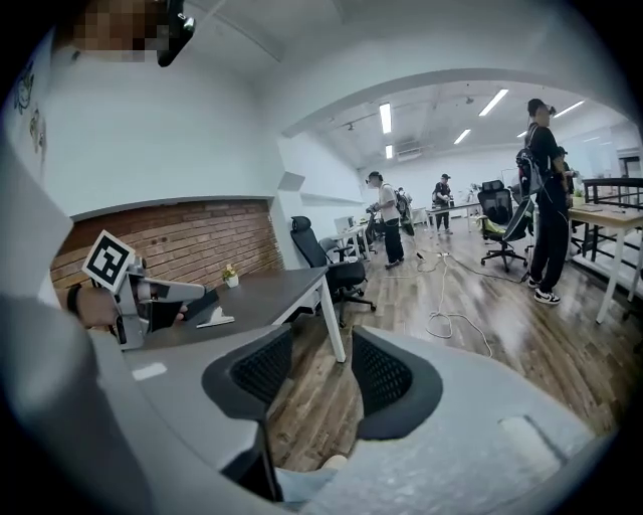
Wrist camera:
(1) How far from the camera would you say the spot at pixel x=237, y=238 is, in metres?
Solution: Estimated at 1.206 meters.
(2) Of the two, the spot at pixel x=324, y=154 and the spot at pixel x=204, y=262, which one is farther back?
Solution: That would be the spot at pixel x=324, y=154.
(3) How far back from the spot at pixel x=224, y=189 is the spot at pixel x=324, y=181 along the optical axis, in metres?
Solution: Just about 1.582 meters.
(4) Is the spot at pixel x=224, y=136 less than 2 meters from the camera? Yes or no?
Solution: Yes
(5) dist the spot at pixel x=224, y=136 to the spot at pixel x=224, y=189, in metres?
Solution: Approximately 0.507 meters.
